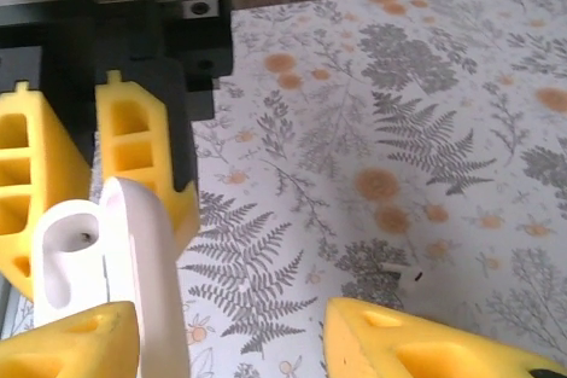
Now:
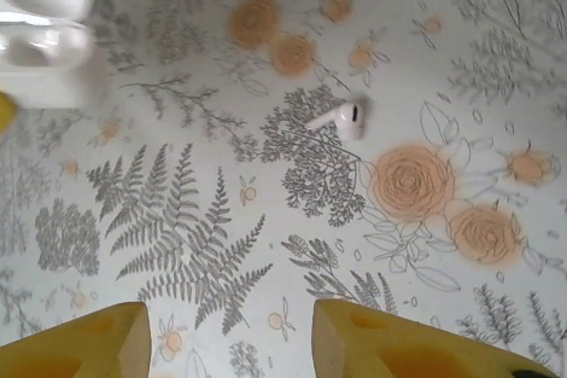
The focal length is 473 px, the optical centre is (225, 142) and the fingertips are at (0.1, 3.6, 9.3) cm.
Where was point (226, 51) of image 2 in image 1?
[348, 188]
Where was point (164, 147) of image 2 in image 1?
[269, 213]
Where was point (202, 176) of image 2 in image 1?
[286, 247]
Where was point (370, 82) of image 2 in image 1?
[435, 268]
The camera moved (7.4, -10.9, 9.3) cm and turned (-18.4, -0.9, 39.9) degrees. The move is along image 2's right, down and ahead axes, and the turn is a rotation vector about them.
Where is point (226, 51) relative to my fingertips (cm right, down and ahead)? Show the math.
Match in image 1: (348, 188)
Lens distortion: small
Corrected for the turn = (348, 188) rotated by (18.4, 0.9, -39.9) degrees = (310, -52)
Parallax in y = -52 − 51 = -103 px
Pixels from centre = -52 − 142 = -194 px
Depth = (focal length × move down − pixels from centre × move ahead) ÷ parallax = (473 × (-10.9) − (-194) × 9.3) ÷ (-103) = (-5155.7 − (-1804.2)) ÷ (-103) = -3351.5 ÷ (-103) = 32.5 cm
Right of the camera = (x − centre x) × depth ÷ focal length = (226 − 225) × 32.5 ÷ 473 = 0.1 cm
Down from the camera = (y − centre y) × depth ÷ focal length = (51 − 142) × 32.5 ÷ 473 = -6.3 cm
Offset = (right, down, depth) − fingertips = (0.1, -6.3, 32.5) − (0.1, 3.6, 9.3) = (0.0, -9.9, 23.2) cm
Between the fingers? no
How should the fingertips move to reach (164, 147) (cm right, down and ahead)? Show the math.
Match in image 1: (269, 213)
Lens distortion: small
Corrected for the turn = (269, 213) rotated by (18.4, 0.9, -39.9) degrees = (261, 24)
Parallax in y = 24 − 147 = -123 px
Pixels from centre = 24 − 142 = -118 px
Depth = (focal length × move down − pixels from centre × move ahead) ÷ parallax = (473 × (-10.9) − (-118) × 9.3) ÷ (-123) = (-5155.7 − (-1097.4)) ÷ (-123) = -4058.3 ÷ (-123) = 33.0 cm
Right of the camera = (x − centre x) × depth ÷ focal length = (164 − 225) × 33.0 ÷ 473 = -4.3 cm
Down from the camera = (y − centre y) × depth ÷ focal length = (147 − 142) × 33.0 ÷ 473 = 0.3 cm
Offset = (right, down, depth) − fingertips = (-4.3, 0.3, 33.0) − (0.1, 3.6, 9.3) = (-4.4, -3.3, 23.7) cm
Between the fingers? no
